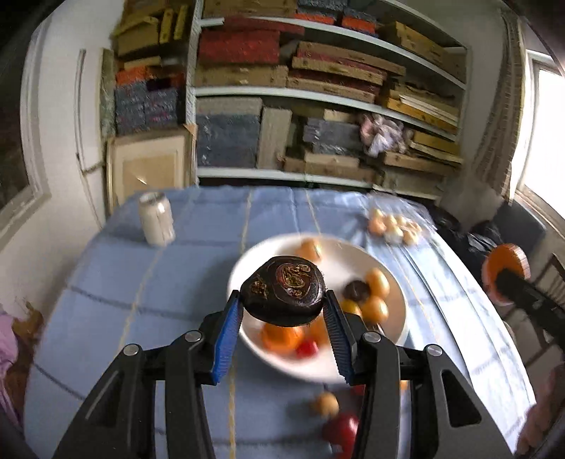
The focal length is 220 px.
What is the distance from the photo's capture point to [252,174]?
4.285ft

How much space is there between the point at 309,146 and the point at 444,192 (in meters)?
1.16

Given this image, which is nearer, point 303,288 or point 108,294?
point 303,288

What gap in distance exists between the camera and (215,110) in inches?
41.88

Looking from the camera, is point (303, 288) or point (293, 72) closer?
point (303, 288)

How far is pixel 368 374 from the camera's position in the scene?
63 millimetres

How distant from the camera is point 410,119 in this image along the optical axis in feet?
3.54

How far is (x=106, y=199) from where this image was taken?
44.18 inches

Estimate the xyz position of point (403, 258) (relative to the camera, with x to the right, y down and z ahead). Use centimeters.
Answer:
(25.6, 3.9, 41.5)

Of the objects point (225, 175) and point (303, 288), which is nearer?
point (303, 288)

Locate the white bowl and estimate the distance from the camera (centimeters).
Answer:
(396, 282), 30.9 centimeters

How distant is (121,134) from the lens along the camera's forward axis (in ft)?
3.42

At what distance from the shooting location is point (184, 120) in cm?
109.7

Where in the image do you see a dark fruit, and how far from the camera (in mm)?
(283, 295), 109 mm

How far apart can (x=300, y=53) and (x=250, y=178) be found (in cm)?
84.7

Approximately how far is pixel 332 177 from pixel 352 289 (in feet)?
3.76

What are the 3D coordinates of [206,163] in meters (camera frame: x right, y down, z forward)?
(-0.486, -0.483, 1.251)

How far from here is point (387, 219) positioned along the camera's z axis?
48.3cm

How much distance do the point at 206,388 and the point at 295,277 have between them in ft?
0.62
